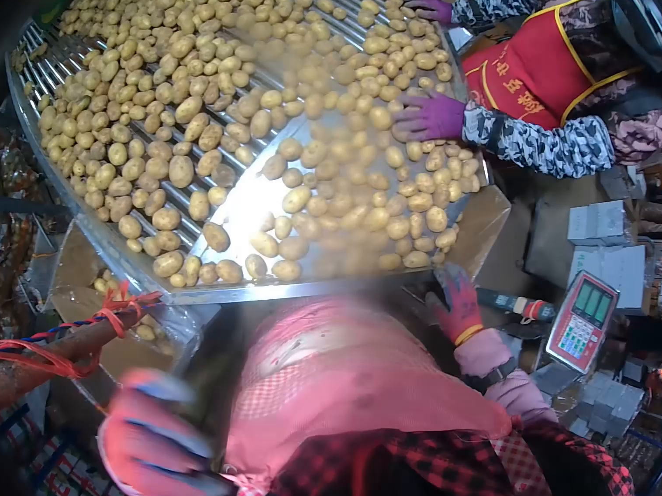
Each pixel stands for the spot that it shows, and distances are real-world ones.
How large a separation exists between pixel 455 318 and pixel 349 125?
41.5 cm

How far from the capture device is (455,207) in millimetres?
588

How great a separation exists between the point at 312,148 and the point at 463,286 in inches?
15.17

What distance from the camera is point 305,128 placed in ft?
1.655

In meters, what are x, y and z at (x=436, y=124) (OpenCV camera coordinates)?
(0.216, -0.262, 0.492)

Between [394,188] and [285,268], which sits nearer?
[285,268]

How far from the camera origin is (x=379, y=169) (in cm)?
52.2

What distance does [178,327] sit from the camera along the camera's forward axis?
0.452m

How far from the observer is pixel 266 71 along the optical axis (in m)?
0.474

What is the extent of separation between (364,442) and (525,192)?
1884 millimetres

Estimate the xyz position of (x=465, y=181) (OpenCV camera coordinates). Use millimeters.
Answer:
(314, -159, 565)

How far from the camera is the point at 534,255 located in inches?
50.61

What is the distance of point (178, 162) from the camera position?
42.3 cm

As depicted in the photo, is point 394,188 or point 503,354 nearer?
point 503,354

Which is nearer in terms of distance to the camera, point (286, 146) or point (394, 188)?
point (286, 146)

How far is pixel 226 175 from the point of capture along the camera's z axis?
0.448 m

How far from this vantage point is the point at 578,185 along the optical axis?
4.707 feet

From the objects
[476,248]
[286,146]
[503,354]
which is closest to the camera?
[503,354]

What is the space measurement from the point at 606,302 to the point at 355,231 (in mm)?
682

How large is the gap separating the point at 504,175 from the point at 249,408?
5.880 feet

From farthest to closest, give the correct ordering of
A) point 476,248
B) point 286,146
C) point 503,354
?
1. point 476,248
2. point 286,146
3. point 503,354

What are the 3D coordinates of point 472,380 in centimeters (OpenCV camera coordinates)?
(22.0, 21.4, 35.0)

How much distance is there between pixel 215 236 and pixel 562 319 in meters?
0.802
